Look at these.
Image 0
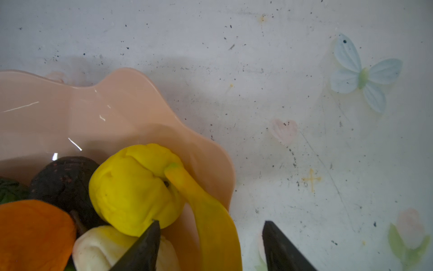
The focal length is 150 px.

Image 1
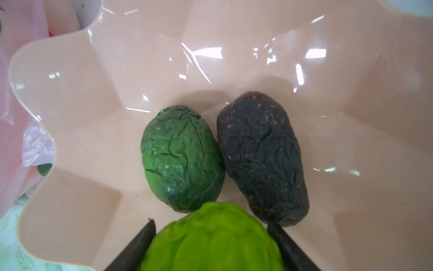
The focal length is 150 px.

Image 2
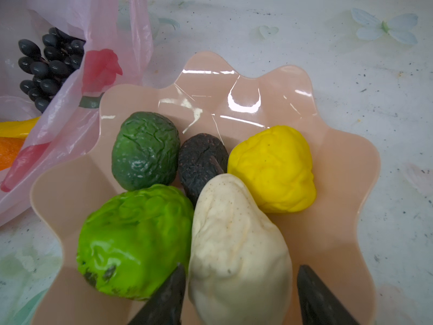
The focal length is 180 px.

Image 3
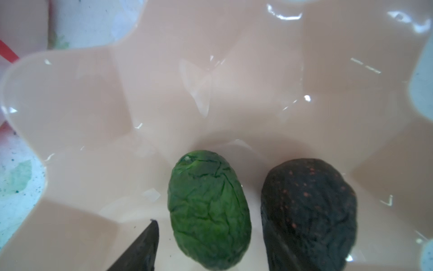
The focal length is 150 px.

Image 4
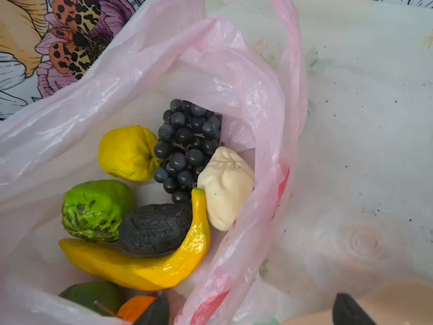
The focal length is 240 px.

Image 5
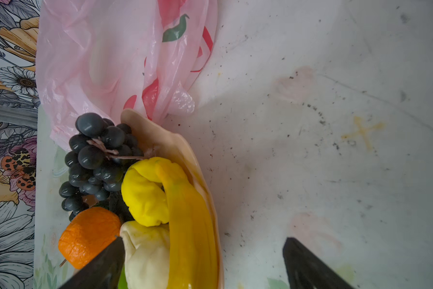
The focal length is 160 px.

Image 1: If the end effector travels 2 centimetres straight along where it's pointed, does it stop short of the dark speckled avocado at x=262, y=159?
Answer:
No.
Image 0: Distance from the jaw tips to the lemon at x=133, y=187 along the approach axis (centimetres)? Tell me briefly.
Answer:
1.4 centimetres ahead.
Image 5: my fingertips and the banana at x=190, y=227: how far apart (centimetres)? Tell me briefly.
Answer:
Something like 1.5 centimetres.
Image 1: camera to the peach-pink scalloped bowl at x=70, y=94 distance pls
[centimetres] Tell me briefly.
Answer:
Around 10.8 centimetres.
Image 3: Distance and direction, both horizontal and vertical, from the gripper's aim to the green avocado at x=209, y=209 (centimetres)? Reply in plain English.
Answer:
0.1 centimetres to the left and 1.0 centimetres up in the gripper's frame.
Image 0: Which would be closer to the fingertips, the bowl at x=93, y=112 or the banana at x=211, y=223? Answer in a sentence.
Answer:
My pick is the banana.
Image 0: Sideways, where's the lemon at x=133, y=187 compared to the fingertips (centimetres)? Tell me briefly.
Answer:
Should be 4.9 centimetres to the left.
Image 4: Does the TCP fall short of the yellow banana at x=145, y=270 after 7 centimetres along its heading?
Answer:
Yes.
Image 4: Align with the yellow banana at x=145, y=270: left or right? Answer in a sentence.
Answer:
For the yellow banana at x=145, y=270, it's left.
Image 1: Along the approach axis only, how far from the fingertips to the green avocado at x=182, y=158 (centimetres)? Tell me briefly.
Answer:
Roughly 1.6 centimetres.
